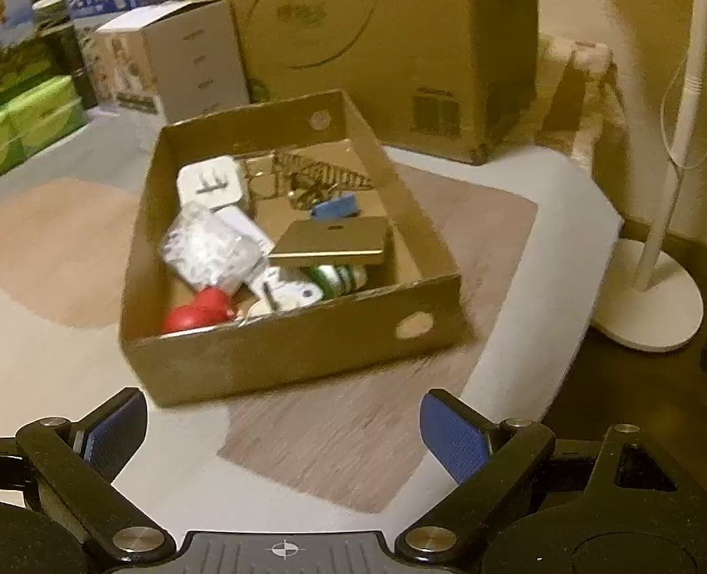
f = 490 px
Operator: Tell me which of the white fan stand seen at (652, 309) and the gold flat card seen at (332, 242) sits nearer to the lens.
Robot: Weighing the white fan stand seen at (652, 309) against the gold flat card seen at (332, 242) for camera distance, the nearer is the gold flat card.
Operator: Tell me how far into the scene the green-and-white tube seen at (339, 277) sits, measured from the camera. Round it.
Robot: The photo places the green-and-white tube seen at (339, 277) at a depth of 14 inches.
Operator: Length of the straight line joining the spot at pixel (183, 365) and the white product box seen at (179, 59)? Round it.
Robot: The spot at pixel (183, 365) and the white product box seen at (179, 59) sit about 16 inches from each other.
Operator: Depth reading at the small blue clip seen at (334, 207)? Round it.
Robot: The range from the camera to the small blue clip seen at (334, 207) is 17 inches.
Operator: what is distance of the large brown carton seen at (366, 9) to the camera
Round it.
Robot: From the viewpoint of this photo, the large brown carton seen at (366, 9) is 18 inches away.
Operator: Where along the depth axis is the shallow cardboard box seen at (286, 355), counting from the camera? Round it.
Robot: Looking through the camera, the shallow cardboard box seen at (286, 355) is about 12 inches away.
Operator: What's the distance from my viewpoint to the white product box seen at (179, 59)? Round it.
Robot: The distance between the lens and the white product box seen at (179, 59) is 20 inches.
